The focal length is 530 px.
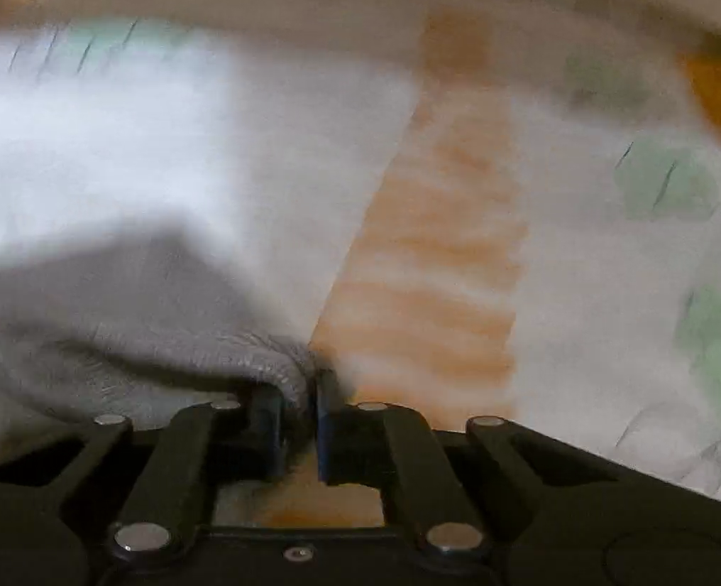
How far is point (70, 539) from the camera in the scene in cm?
5.3

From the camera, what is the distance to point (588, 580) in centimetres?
5.2

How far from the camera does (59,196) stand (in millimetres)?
321

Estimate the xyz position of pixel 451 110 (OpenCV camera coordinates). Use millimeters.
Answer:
(92, -177, 494)

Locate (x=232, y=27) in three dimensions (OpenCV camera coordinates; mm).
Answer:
(-161, -345, 613)

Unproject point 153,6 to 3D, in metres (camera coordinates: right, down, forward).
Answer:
(-0.316, -0.449, 0.695)

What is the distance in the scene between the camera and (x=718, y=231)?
0.37m

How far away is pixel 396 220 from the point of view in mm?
330

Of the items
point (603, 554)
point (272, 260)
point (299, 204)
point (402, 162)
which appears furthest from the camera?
point (402, 162)

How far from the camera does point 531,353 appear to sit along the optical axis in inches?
10.10

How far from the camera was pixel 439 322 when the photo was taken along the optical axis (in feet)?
0.88

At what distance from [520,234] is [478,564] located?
0.965 ft

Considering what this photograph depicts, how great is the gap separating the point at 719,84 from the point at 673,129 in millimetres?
206

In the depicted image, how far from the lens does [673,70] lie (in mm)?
663

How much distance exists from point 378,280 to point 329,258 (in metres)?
0.03

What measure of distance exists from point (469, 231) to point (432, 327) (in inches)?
3.45

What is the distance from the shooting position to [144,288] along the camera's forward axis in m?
0.23

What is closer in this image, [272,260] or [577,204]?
[272,260]

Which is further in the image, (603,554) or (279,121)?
(279,121)

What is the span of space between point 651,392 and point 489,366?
89 millimetres

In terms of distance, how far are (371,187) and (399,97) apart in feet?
0.62

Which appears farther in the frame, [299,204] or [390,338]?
[299,204]

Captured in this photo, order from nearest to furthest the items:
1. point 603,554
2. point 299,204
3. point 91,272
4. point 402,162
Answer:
1. point 603,554
2. point 91,272
3. point 299,204
4. point 402,162
